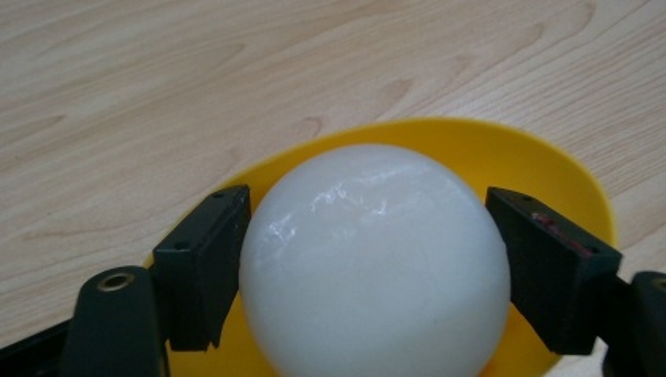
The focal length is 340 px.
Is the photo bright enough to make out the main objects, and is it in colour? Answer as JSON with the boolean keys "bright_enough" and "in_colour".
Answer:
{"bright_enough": true, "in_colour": true}
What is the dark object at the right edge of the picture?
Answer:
A gripper finger
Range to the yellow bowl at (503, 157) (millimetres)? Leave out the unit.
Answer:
103
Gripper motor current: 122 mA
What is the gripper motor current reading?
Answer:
122 mA
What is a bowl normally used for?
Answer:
Holding food or other items
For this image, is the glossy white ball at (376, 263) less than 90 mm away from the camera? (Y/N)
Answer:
Y
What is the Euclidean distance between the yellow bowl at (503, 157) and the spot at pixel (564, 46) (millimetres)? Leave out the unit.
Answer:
123
